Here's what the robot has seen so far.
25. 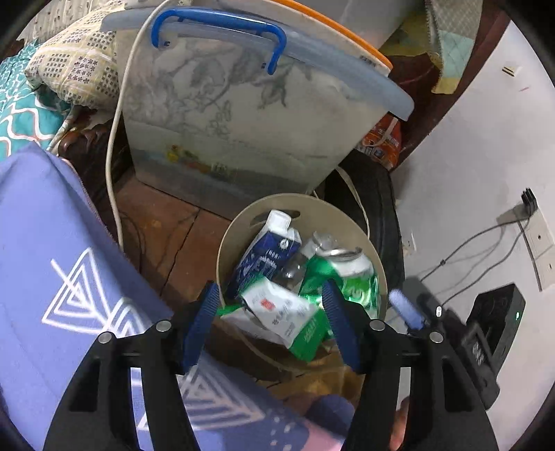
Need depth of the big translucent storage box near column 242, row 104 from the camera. about 22.7 cm
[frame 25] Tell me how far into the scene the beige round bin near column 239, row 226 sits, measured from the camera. about 23.4 cm
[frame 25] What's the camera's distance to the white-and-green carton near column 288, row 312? about 18.7 cm
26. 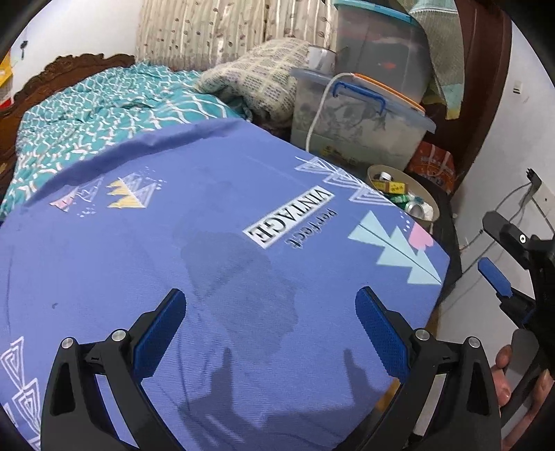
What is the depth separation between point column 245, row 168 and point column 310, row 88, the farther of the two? about 16.2 cm
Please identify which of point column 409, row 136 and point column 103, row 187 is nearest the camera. point column 103, row 187
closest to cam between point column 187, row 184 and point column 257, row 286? point column 257, row 286
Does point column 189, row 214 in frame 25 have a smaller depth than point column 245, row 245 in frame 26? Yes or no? no
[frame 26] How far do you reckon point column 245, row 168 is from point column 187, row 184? about 11.1 cm
